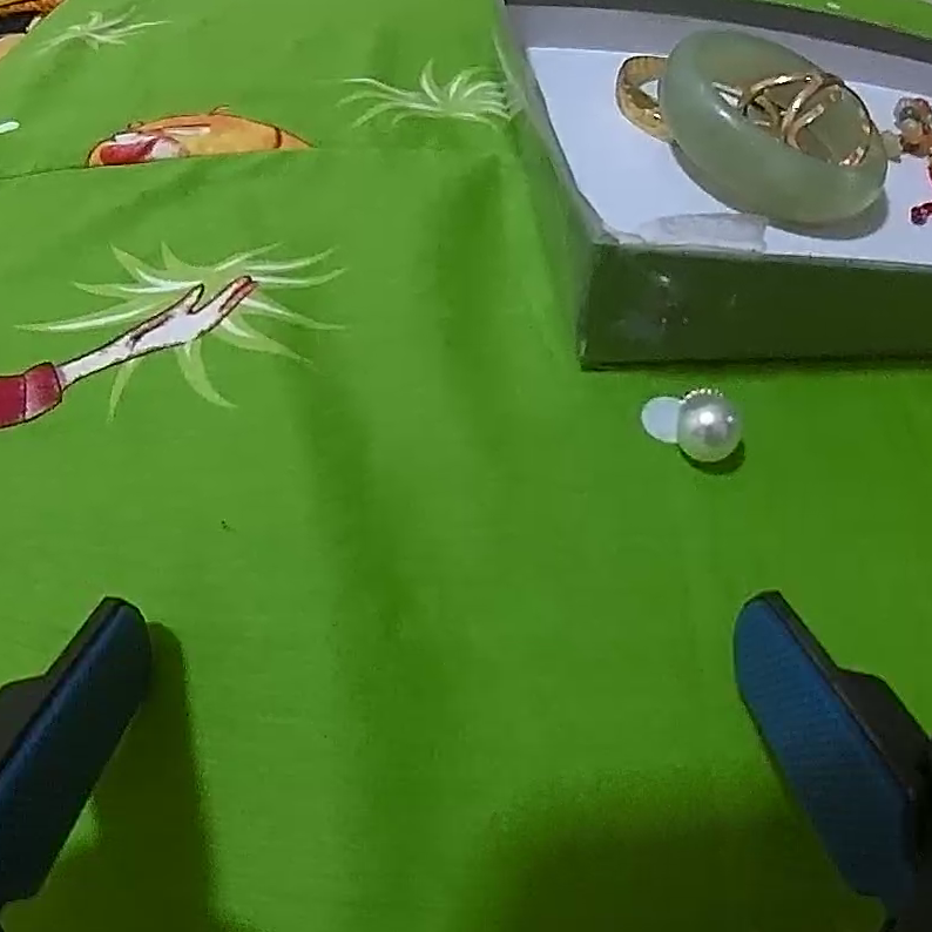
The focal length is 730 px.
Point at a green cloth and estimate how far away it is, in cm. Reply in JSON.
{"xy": [441, 852], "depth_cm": 9.5}
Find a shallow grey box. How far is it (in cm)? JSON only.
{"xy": [643, 296], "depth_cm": 14.0}
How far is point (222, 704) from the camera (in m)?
0.109
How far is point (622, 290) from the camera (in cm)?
13.9
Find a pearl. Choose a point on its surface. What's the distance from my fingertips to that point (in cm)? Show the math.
Where the fingertips would meet: at (441, 593), depth ≈ 13.1 cm
Pearl: at (709, 433), depth ≈ 13.6 cm
Forward = object depth - fingertip depth = 13.6 - 13.1 = 0.5 cm
Right of the fingertips ≈ 5.3 cm
Down from the fingertips ≈ -2.9 cm
Total distance = sqrt(forward^2 + right^2 + down^2) = sqrt(0.5^2 + 5.3^2 + (-2.9)^2) = 6.1 cm
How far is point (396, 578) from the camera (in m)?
0.125
